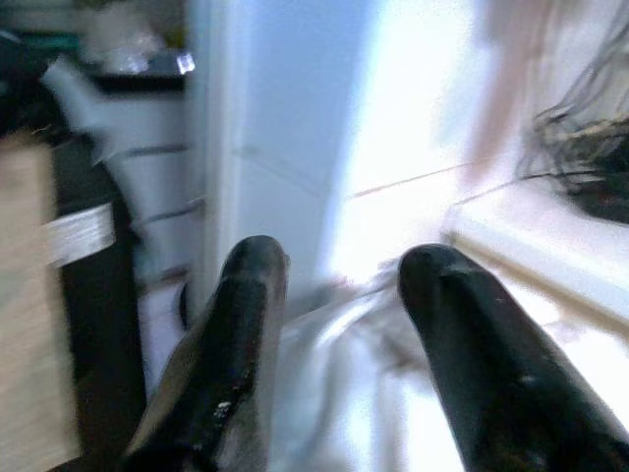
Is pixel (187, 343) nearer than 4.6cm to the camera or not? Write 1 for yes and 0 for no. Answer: 0
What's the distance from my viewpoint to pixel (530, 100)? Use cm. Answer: Approximately 48cm.
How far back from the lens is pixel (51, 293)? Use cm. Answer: Approximately 38cm.
